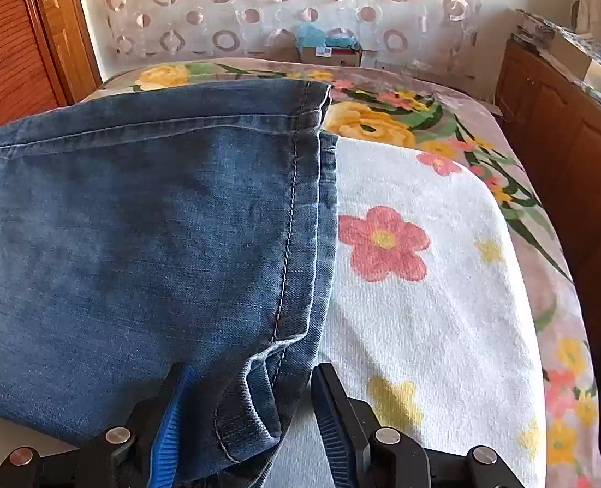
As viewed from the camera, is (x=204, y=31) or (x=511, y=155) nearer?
(x=511, y=155)

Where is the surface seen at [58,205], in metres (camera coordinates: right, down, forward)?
(-0.153, -0.030, 0.176)

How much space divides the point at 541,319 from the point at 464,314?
18.66 inches

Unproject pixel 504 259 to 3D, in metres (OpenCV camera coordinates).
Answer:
(0.124, 0.005, 0.179)

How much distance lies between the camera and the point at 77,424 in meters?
0.093

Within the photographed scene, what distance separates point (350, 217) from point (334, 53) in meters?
1.647

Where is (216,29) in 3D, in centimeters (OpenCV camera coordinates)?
(-42.6, -126.3, 163.6)

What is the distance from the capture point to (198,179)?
176mm

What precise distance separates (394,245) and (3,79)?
49.13 inches

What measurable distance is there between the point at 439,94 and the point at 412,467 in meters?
1.302

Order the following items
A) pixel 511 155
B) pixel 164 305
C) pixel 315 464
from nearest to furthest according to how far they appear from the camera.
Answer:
pixel 315 464 → pixel 164 305 → pixel 511 155

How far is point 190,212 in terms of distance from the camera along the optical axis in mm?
164

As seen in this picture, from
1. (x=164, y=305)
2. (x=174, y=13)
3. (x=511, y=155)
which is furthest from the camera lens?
(x=174, y=13)

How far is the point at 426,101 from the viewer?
101.7 cm

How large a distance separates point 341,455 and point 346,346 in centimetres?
6.7

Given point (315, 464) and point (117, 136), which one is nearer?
point (315, 464)

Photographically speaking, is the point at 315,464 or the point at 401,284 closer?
the point at 315,464

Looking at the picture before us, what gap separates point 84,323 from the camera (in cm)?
12.6

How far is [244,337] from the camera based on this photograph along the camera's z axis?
0.127 m

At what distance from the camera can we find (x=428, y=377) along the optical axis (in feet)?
0.427

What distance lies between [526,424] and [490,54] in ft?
6.828

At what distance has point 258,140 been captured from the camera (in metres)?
0.190

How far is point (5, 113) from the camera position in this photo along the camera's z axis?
738mm
